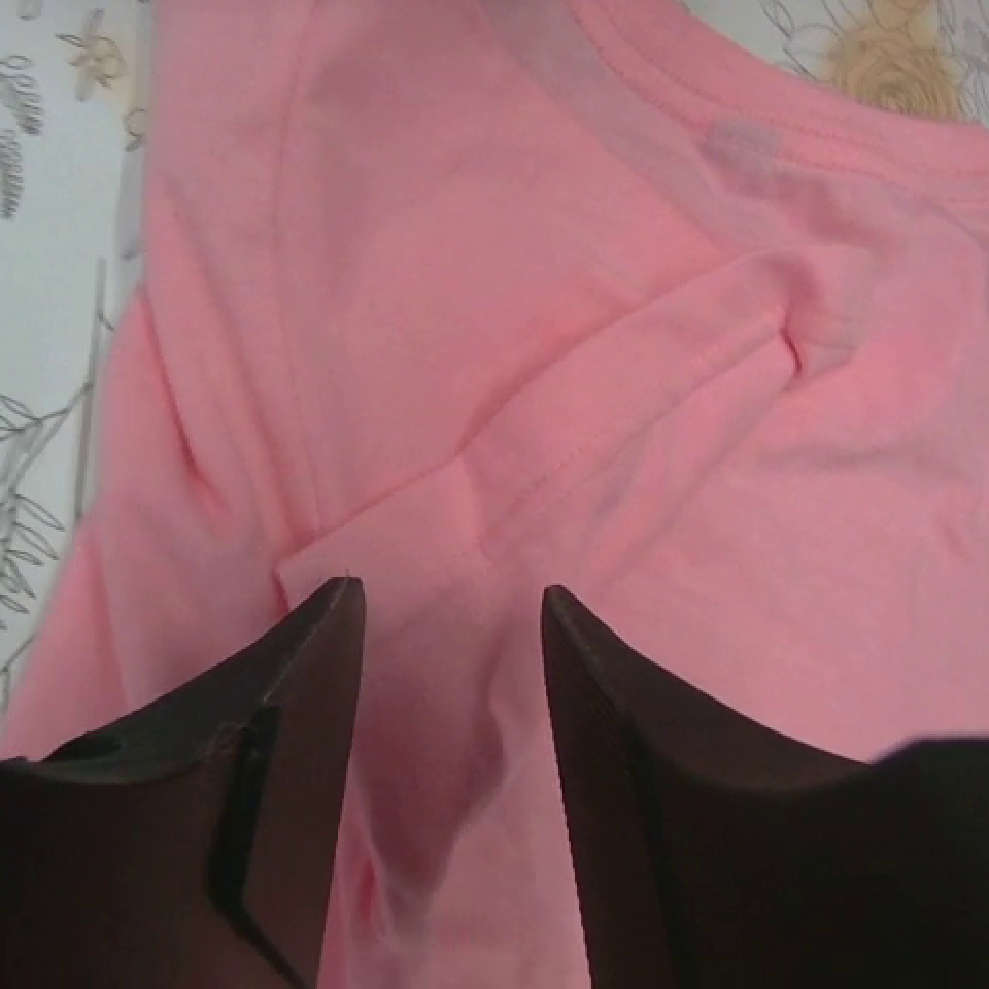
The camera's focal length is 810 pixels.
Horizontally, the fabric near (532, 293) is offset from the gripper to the right.
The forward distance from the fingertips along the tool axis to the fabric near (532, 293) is 77 millimeters.
